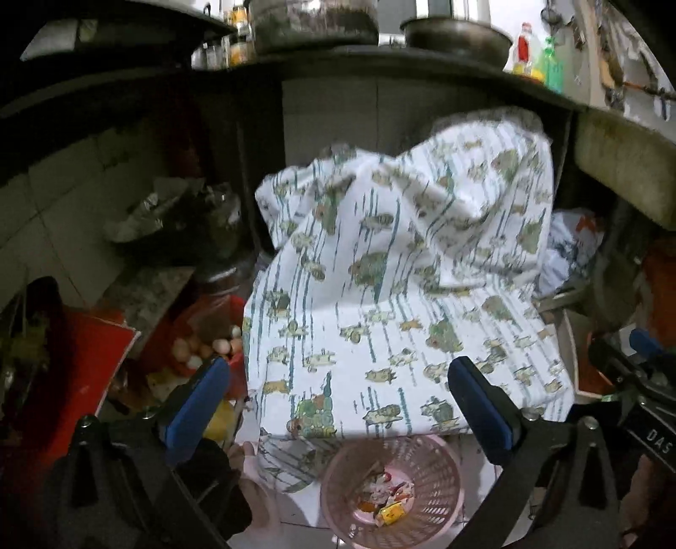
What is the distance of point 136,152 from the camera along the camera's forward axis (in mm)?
540

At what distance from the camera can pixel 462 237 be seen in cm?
44.9

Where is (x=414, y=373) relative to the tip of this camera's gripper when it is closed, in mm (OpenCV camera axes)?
(120, 106, 239)

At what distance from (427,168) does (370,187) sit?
16.9cm

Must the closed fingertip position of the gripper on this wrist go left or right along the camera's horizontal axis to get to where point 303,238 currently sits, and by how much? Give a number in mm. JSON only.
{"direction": "left", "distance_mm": 54}

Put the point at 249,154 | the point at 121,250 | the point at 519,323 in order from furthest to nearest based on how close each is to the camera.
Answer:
1. the point at 121,250
2. the point at 249,154
3. the point at 519,323

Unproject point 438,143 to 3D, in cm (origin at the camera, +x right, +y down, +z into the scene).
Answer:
(20.1, -27.1, 43.0)

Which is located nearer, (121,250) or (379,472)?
(379,472)

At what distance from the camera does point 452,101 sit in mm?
594

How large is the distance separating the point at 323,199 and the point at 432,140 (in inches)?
10.13

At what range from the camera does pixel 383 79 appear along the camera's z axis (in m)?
0.585

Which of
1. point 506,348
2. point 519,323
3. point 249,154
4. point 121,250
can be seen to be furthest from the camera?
point 121,250

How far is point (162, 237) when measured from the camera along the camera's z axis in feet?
1.645

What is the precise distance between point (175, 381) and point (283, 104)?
2.731 ft

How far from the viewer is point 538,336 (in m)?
0.398

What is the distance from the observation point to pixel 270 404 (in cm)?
33.2

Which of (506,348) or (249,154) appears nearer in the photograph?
(506,348)

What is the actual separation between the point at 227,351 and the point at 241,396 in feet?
0.444

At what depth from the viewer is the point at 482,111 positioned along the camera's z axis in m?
0.417

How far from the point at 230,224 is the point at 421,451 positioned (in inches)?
24.67

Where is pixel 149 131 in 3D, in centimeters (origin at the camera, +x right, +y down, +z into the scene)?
(-59.3, -47.6, 56.1)

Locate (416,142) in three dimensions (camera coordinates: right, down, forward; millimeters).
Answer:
(204, -351, 568)

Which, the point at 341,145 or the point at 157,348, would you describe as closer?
the point at 157,348

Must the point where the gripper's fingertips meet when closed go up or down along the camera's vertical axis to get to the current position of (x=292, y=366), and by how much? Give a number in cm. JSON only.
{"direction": "down", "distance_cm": 9.7}

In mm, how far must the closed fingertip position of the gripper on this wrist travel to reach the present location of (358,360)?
280

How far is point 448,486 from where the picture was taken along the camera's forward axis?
0.332 m

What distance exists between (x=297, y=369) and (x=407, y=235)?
0.273 meters
